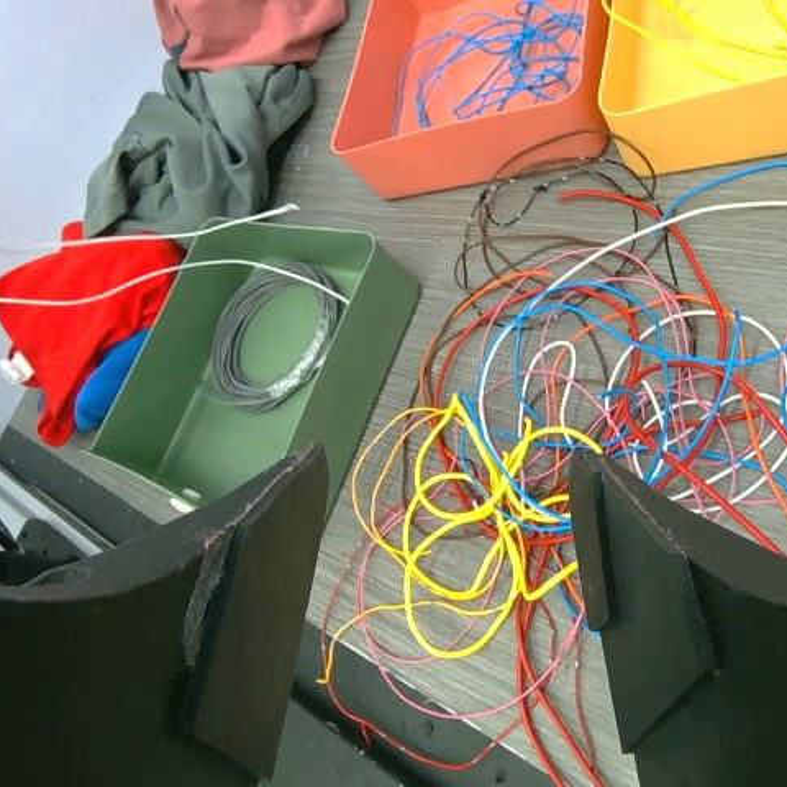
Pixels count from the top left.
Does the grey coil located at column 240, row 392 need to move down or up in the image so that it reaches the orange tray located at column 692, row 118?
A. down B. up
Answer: B
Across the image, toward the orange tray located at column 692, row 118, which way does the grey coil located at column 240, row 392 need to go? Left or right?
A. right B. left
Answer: A
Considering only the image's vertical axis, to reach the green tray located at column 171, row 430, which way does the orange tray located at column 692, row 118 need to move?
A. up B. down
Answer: B
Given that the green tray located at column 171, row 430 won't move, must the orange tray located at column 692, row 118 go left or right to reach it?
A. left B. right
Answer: A
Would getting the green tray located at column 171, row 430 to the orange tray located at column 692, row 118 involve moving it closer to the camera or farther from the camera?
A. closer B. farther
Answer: A
